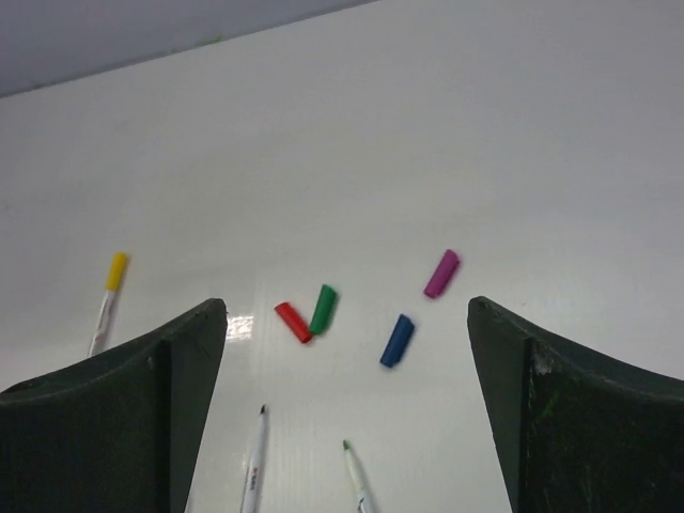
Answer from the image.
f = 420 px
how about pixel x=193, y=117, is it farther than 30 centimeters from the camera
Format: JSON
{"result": true}
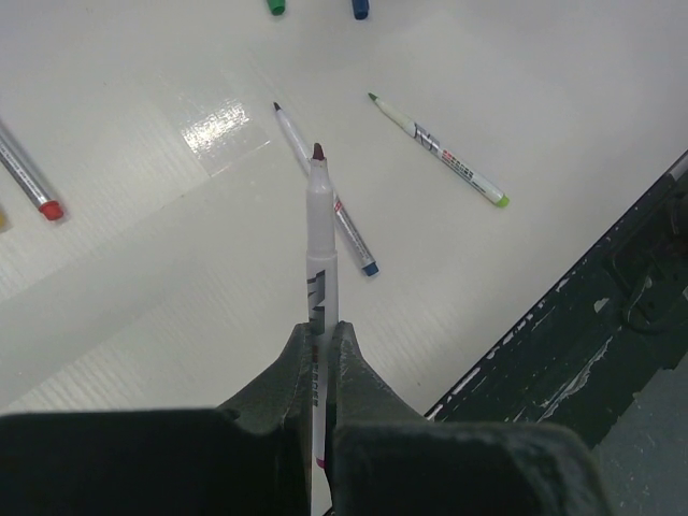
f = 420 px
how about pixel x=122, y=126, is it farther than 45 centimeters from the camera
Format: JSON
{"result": false}
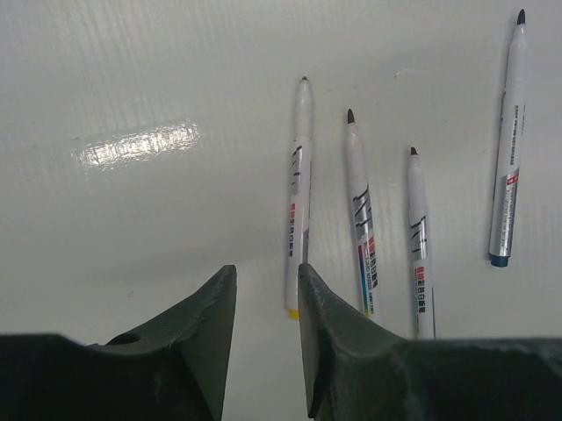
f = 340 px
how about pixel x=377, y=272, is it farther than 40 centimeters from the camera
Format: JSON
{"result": false}
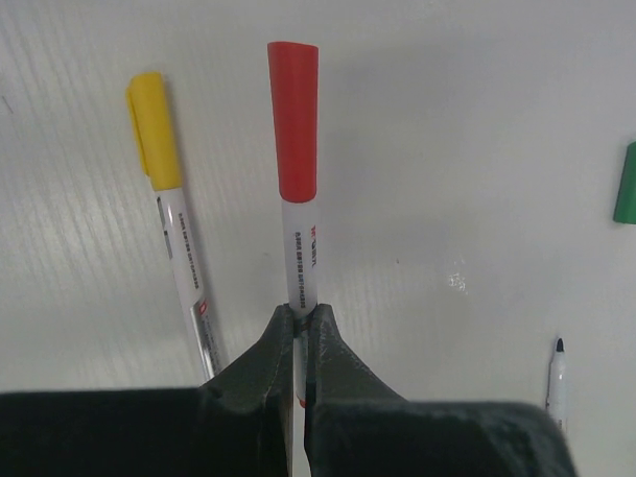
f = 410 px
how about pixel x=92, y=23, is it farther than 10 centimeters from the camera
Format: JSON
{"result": true}
